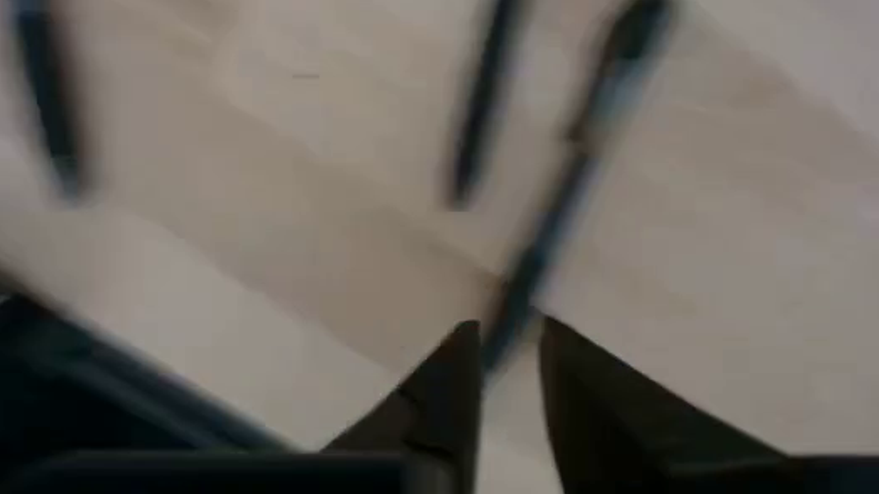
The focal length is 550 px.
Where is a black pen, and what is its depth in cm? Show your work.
Pixel: (41, 51)
Edges: (26, 73), (65, 64)
Size in the image = √((65 − 26)² + (73 − 64)²) = 40 px
Real size ≈ 1.1 cm
Depth = focal length × real size ÷ size in the image = 550 × 1.1 ÷ 40 = 15.1 cm
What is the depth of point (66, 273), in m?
0.163
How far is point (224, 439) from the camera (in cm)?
17.3
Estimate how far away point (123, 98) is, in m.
0.151
